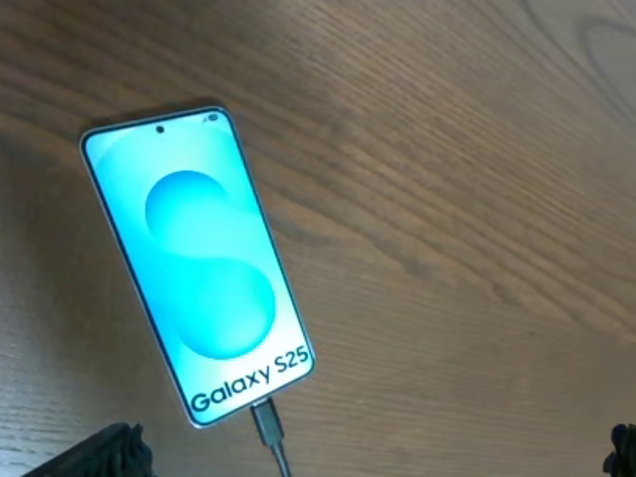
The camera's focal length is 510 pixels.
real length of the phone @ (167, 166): 0.145 m
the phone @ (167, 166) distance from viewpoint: 0.237 m
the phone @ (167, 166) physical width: 0.068 m
